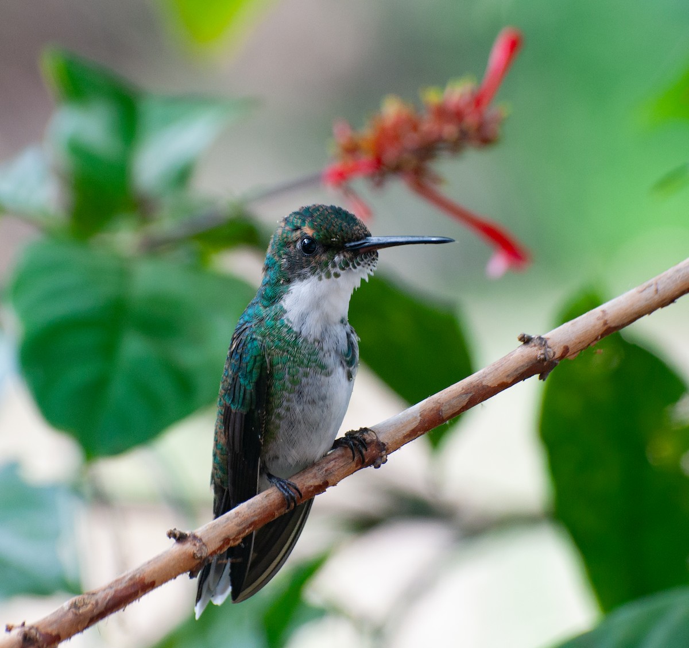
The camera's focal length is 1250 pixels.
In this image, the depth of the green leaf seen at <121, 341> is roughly 0.261 m.
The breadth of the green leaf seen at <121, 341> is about 0.042 m.
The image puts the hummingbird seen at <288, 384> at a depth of 0.230 m.
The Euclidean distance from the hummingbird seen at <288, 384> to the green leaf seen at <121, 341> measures 0.048 m.
